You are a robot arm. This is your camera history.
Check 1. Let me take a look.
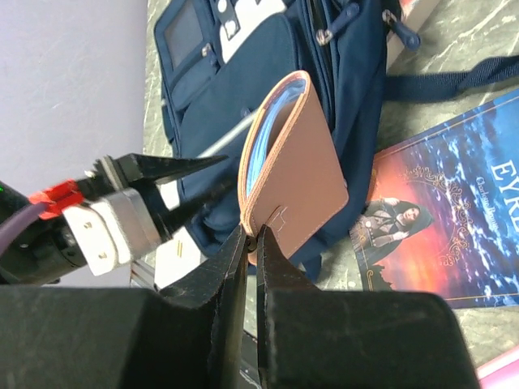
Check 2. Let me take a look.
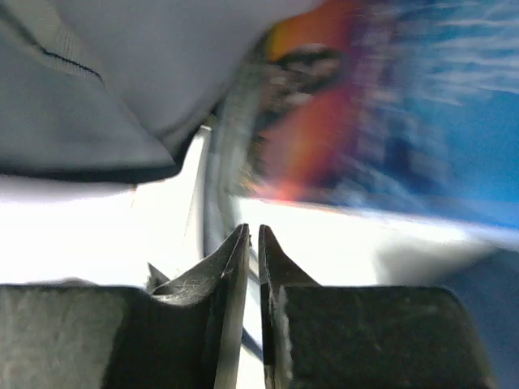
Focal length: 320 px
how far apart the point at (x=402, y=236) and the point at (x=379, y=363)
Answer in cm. About 16.3 cm.
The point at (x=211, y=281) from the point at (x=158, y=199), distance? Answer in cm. Estimated: 29.9 cm.
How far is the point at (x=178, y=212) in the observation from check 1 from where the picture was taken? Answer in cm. Close to 26.7 cm.
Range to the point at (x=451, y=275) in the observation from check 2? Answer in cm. It's about 15.5 cm away.
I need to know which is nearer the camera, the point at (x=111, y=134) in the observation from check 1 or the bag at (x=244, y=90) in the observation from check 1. The bag at (x=244, y=90) in the observation from check 1 is closest.
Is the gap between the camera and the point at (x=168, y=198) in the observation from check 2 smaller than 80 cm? yes
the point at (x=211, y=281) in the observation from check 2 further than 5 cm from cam yes
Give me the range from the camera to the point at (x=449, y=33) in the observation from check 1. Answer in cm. Estimated at 27.8 cm.
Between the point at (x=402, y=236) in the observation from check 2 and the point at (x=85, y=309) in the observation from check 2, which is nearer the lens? The point at (x=85, y=309) in the observation from check 2 is closer.
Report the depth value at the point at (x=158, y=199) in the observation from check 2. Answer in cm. The point at (x=158, y=199) in the observation from check 2 sits about 36.0 cm away.
